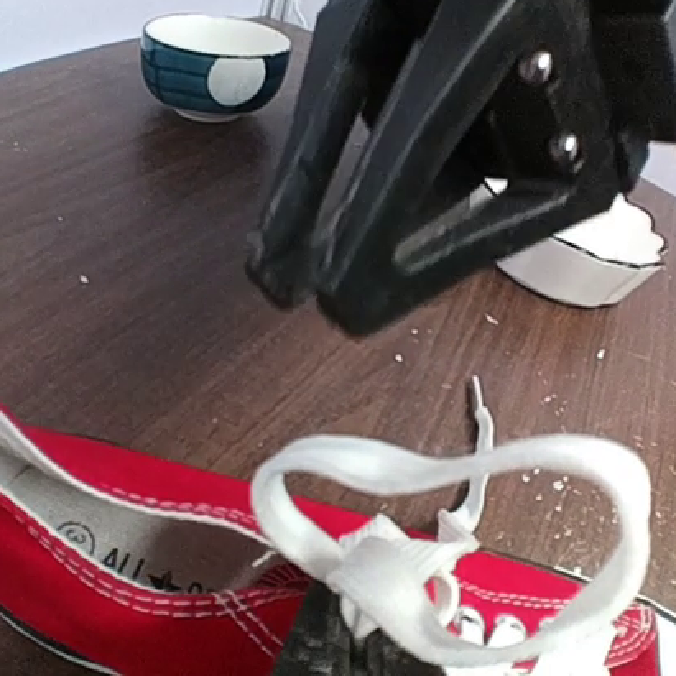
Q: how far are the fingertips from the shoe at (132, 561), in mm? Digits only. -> 54
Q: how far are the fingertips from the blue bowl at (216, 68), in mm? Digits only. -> 329
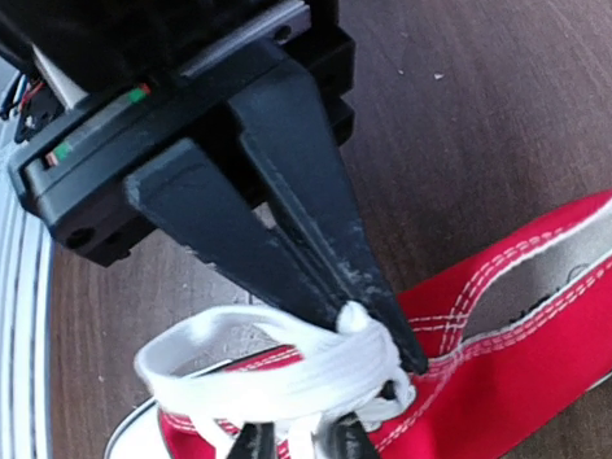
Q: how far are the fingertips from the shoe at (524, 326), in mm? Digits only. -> 73
